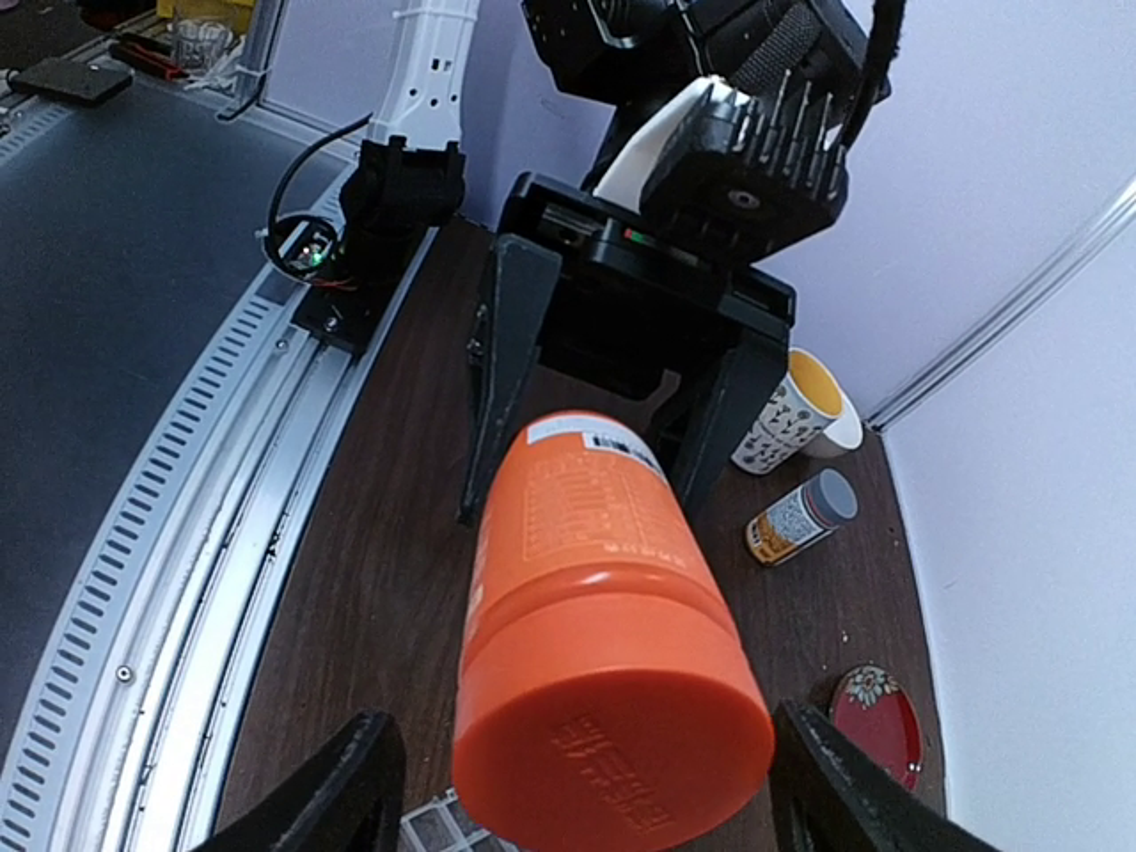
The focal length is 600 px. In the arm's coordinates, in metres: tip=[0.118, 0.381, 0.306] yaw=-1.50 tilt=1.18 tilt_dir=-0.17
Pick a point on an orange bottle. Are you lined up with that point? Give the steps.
Orange bottle: at (613, 728)
Going straight down, the gripper lands at: (586, 743)
Gap right in the image ~ -0.008 m, after correcting for the viewing angle (in raw pixels, the point is right of the landing spot)
Gap up in the image ~ -0.001 m
Image right, in the arm's axes = (cos(yaw), sin(yaw)) = (cos(-1.50), sin(-1.50)) = (0.071, -0.997)
Image up, in the arm's axes = (-sin(yaw), cos(yaw)) = (0.997, 0.071)
Move = gap right * image right + gap up * image up = -0.008 * (0.071, -0.997) + (-0.001) * (0.997, 0.071) = (-0.002, 0.008) m
Target = tip + move = (0.118, 0.381) + (-0.002, 0.008) = (0.116, 0.389) m
Distance to move = sqrt((-0.002)**2 + 0.008**2) = 0.008 m
Lined up (within 0.02 m)? 0.008 < 0.02, so yes
